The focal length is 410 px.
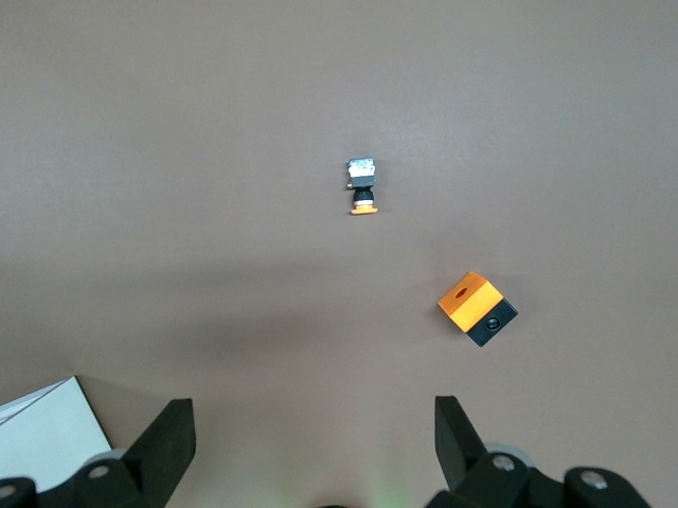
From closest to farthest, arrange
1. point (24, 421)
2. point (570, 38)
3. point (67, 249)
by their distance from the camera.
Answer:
1. point (24, 421)
2. point (570, 38)
3. point (67, 249)

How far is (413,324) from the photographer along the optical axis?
63.4cm

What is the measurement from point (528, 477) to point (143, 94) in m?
0.65

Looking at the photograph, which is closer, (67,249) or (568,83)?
(568,83)

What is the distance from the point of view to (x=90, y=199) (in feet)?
2.00

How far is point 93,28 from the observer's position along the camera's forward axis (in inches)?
22.51

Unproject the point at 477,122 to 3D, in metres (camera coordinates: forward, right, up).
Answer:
(0.587, 0.195, 0.192)

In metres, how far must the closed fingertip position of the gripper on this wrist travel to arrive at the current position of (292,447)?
0.57

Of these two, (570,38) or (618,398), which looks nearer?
(570,38)

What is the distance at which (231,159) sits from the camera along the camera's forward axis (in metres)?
0.60

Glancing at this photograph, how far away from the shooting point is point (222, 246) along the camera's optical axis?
618 mm

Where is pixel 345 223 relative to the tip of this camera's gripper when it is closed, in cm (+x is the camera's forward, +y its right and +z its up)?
(44.7, 1.7, 10.7)

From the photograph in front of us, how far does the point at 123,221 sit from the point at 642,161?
30.44 inches

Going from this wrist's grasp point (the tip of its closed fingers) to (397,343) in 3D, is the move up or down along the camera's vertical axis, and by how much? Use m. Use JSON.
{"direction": "down", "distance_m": 0.077}

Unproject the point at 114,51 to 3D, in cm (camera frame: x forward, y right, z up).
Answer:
(57.6, -32.2, 29.1)

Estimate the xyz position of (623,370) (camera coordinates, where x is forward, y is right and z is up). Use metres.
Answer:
(0.643, 0.446, -0.183)

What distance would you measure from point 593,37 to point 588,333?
0.43 metres

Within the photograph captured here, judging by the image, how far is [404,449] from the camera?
0.67 meters

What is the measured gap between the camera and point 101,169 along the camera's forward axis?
23.69 inches

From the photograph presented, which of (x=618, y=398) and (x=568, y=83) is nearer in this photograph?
(x=568, y=83)

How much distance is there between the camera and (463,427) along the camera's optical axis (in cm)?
12.4

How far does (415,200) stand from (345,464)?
1.454 ft

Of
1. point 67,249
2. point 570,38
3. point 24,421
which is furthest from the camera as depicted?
point 67,249

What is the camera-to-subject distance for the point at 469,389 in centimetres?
65.0

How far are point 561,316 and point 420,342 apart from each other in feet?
0.73

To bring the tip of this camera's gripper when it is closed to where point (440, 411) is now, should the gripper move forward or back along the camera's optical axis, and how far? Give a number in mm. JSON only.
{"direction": "back", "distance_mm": 23}

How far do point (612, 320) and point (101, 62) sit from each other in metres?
0.85
